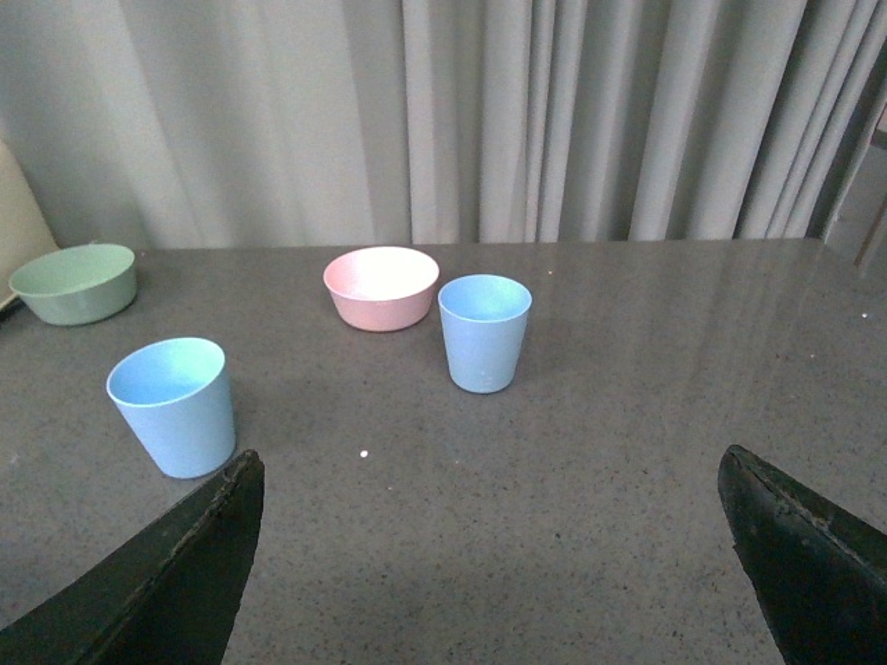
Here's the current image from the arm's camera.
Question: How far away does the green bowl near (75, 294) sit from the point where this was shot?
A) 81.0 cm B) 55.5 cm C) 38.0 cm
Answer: B

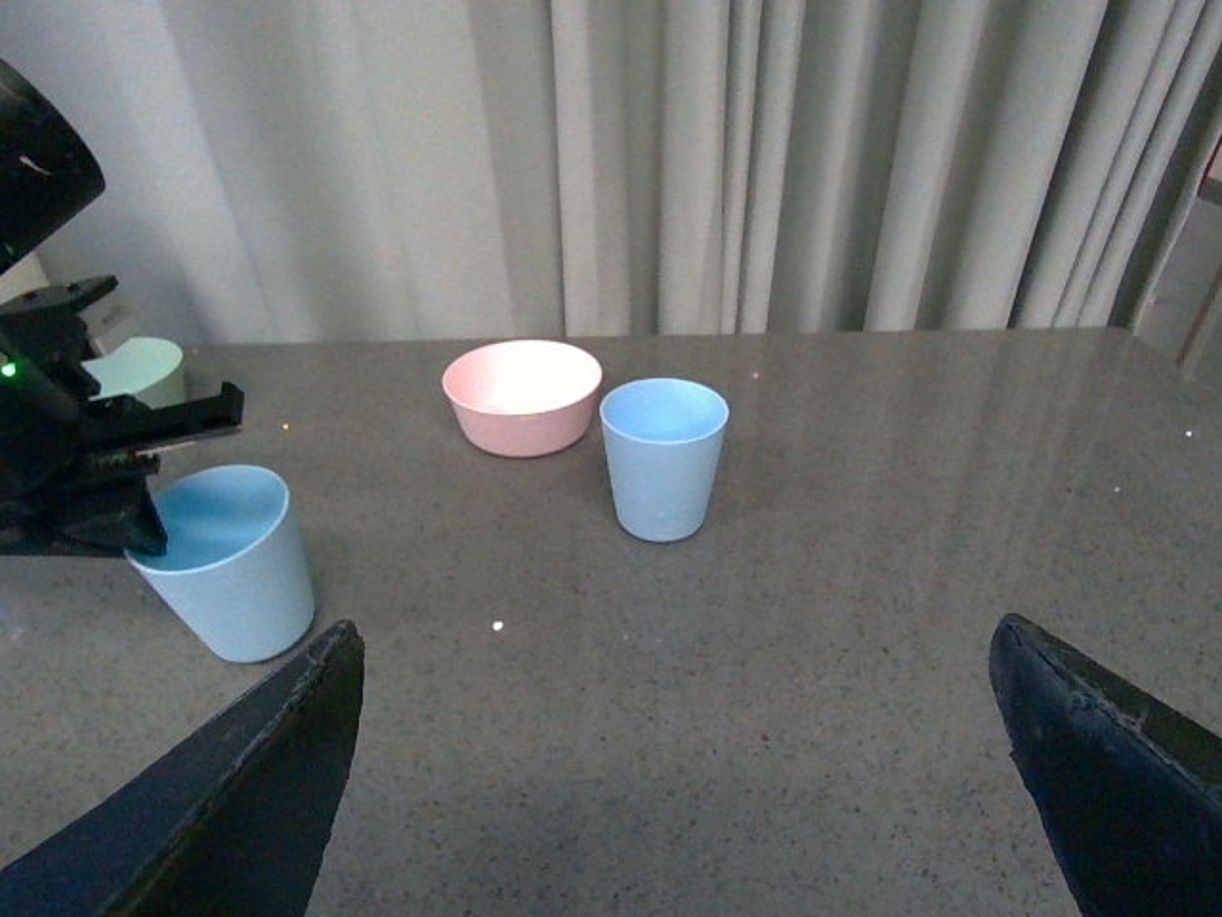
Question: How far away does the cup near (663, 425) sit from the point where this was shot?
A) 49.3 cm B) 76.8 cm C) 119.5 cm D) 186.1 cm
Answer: A

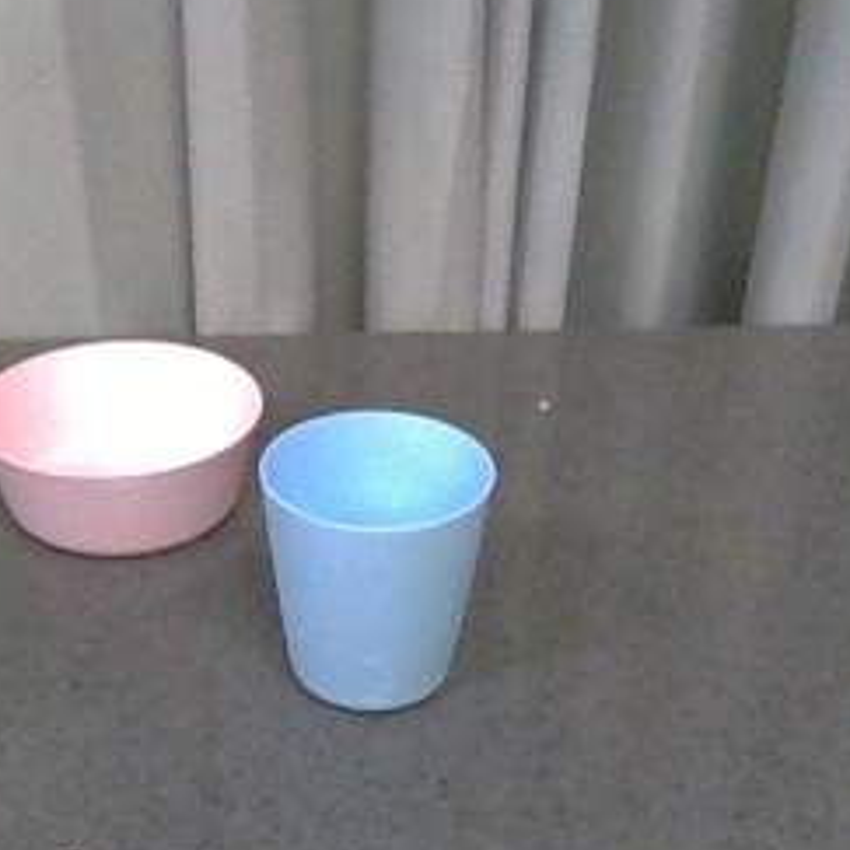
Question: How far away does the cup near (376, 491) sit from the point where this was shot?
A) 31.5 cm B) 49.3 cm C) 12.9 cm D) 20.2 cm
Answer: B

